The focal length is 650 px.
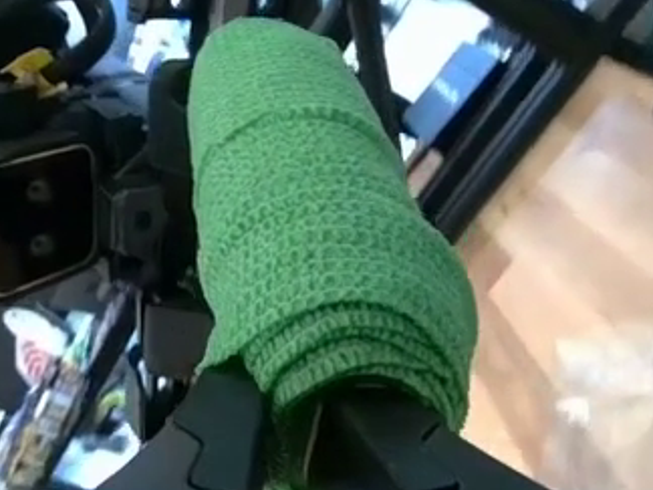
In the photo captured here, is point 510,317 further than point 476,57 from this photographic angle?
No

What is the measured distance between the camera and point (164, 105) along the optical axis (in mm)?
216

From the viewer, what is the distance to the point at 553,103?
1.796ft

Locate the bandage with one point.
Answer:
(321, 265)

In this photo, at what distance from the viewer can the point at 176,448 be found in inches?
2.60

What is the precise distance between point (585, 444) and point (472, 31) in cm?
41.0

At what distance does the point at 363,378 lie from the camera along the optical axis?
9.7 centimetres

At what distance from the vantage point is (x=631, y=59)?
0.51m

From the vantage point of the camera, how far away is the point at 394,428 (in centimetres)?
7.4

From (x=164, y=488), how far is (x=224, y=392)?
0.02 m

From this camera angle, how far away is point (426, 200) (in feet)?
1.97

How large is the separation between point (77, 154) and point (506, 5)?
386 mm

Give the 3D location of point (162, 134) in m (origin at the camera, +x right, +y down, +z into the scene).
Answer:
(-0.056, -0.037, 0.215)

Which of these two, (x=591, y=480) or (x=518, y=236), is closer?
(x=591, y=480)

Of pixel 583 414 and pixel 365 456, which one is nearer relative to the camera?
pixel 365 456

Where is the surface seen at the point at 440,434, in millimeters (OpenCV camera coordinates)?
(12, 21, 73)

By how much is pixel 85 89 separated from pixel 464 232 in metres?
0.41

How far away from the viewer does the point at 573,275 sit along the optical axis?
0.46 metres
